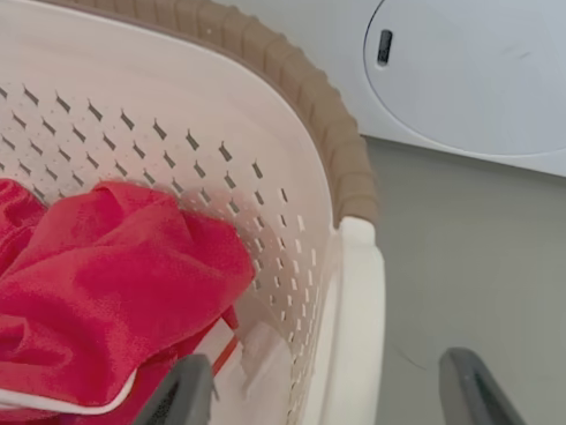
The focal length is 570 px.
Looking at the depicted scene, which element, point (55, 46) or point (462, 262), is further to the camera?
point (462, 262)

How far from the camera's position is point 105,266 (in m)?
0.174

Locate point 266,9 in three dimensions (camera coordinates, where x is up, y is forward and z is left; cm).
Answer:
(6.9, 20.2, 0.5)

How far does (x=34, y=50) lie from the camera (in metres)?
0.163

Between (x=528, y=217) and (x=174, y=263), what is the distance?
0.588ft

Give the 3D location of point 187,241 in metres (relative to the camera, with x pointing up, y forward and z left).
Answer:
(-0.010, 0.187, 0.031)

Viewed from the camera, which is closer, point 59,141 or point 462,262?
point 59,141

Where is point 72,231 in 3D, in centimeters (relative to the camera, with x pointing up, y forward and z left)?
(-0.7, 19.1, 7.0)

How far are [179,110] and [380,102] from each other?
98 mm

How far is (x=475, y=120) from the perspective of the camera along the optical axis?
224 millimetres

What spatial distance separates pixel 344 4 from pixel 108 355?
0.134 metres

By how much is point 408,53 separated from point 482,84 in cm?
3.0

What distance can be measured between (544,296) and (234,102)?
185mm

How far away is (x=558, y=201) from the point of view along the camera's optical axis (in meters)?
0.270

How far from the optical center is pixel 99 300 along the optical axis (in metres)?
0.172

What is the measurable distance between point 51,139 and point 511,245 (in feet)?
0.667

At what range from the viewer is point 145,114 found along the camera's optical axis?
0.551ft

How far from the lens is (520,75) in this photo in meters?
0.197

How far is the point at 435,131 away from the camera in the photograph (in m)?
0.237

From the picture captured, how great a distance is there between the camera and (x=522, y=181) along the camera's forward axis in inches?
10.77

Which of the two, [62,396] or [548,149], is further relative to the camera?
[548,149]
